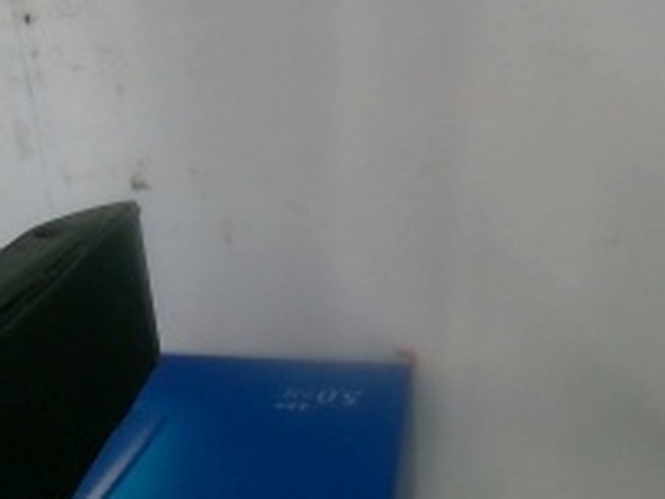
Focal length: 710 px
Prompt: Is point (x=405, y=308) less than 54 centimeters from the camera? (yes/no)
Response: yes

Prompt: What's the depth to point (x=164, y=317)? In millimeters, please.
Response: 330 millimeters

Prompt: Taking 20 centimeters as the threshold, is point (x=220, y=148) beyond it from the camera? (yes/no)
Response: yes

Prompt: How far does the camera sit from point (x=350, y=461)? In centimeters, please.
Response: 26.0 centimeters

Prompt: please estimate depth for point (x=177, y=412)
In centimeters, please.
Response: 29.3 centimeters

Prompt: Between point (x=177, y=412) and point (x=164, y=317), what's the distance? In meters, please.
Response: 0.052 meters

